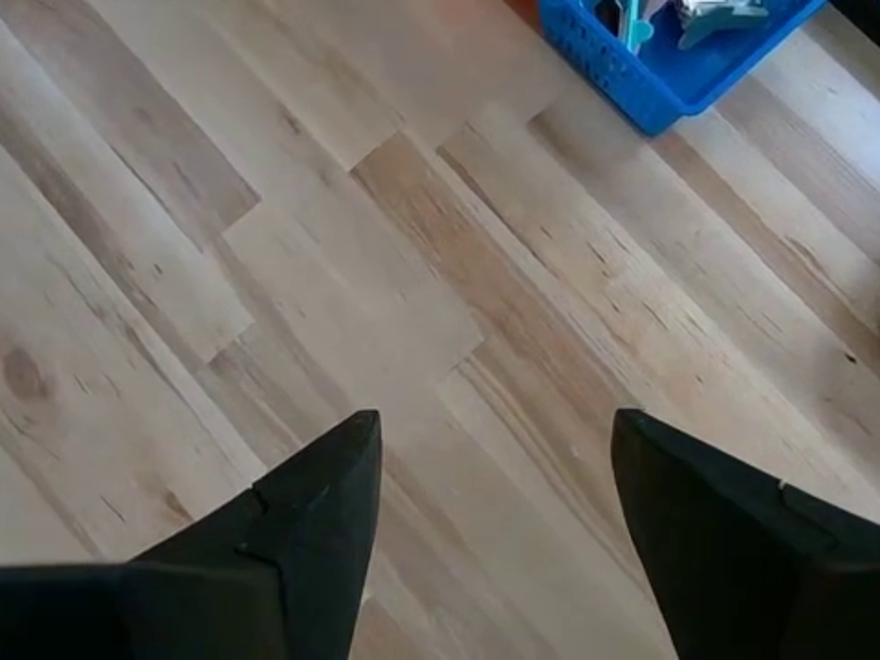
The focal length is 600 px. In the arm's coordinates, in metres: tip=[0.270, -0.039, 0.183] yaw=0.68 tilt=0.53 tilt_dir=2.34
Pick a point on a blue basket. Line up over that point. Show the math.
Blue basket: pixel (688, 81)
Going straight down, the gripper lands at: (489, 432)
Offset right in the picture ~ 0.112 m
Offset up in the picture ~ 0.194 m
Picture right, in the arm's axes = (cos(yaw), sin(yaw)) = (cos(0.68), sin(0.68)) = (0.778, 0.629)
Picture up, in the arm's axes = (-sin(yaw), cos(yaw)) = (-0.629, 0.778)
Move = offset right * picture right + offset up * picture up = 0.112 * (0.778, 0.629) + 0.194 * (-0.629, 0.778) = (-0.035, 0.221) m
New position = tip + move = (0.270, -0.039) + (-0.035, 0.221) = (0.235, 0.182) m
Length of the move = sqrt((-0.035)**2 + 0.221**2) = 0.224 m
Lined up to begin with (within 0.02 m)? 0.224 >= 0.02, so no
